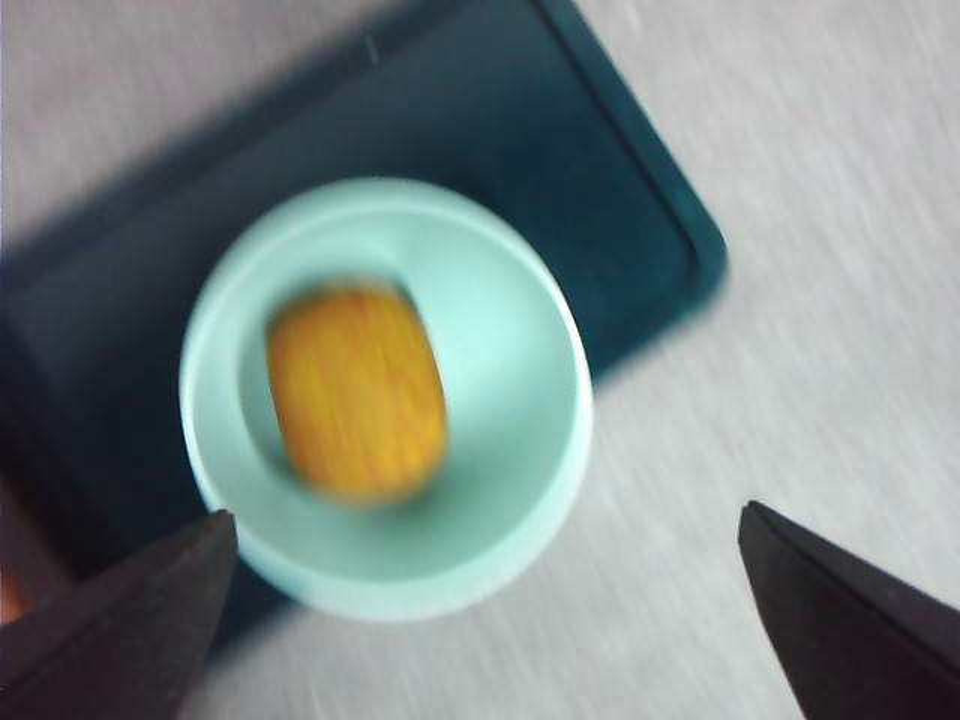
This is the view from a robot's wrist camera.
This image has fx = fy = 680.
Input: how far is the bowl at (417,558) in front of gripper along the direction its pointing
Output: 0.081 metres
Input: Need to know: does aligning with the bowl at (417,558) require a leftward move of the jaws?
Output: yes
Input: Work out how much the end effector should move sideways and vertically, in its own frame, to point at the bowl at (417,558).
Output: 0.025 metres to the left, 0.068 metres down
